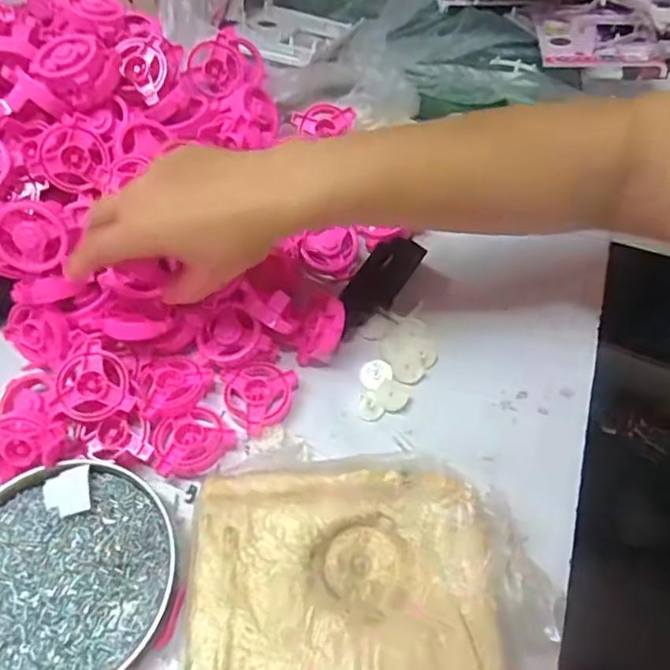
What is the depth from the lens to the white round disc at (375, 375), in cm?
42.8
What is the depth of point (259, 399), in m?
0.405
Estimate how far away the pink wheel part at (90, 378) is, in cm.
38.8
